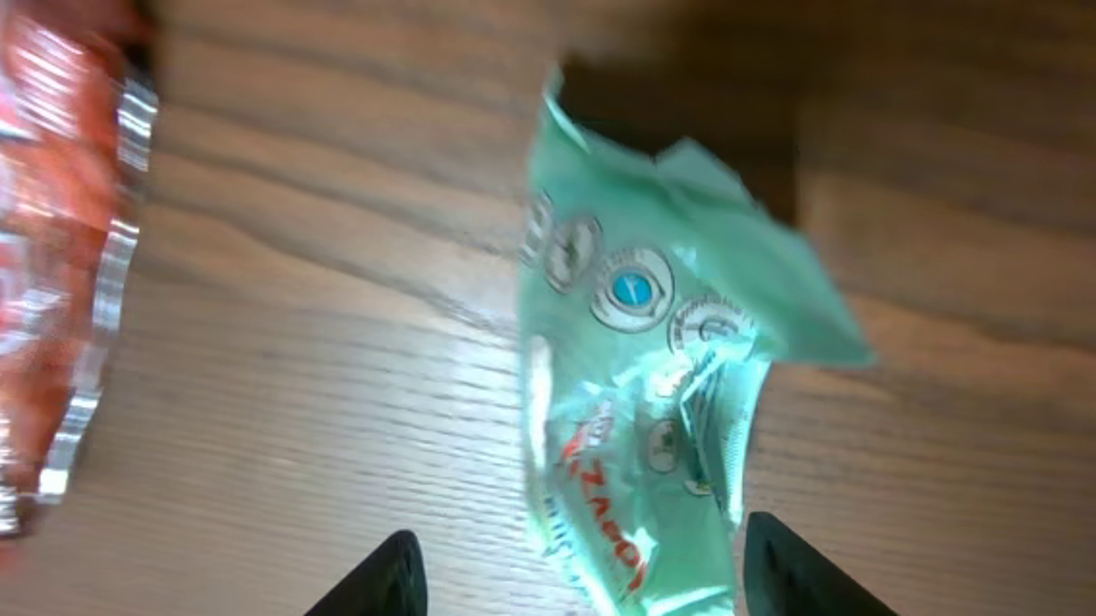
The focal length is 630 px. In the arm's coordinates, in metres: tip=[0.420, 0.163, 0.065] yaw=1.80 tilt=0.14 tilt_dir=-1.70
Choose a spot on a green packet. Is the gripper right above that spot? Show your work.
Green packet: pixel (654, 418)
Where the gripper would land: (580, 498)
Error right in the image ≈ 0.012 m
Error up in the image ≈ 0.013 m
Image right, in the arm's axes = (cos(yaw), sin(yaw)) = (cos(1.80), sin(1.80)) = (-0.227, 0.974)
Image up, in the arm's axes = (-sin(yaw), cos(yaw)) = (-0.974, -0.227)
Move = error right × image right + error up × image up = 0.012 × (-0.227, 0.974) + 0.013 × (-0.974, -0.227) = (-0.015, 0.009) m
New position = tip + move = (0.420, 0.163) + (-0.015, 0.009) = (0.405, 0.172) m
Distance to move = √((-0.015)² + 0.009²) = 0.017 m
Lined up (within 0.02 m)? 0.017 < 0.02, so yes
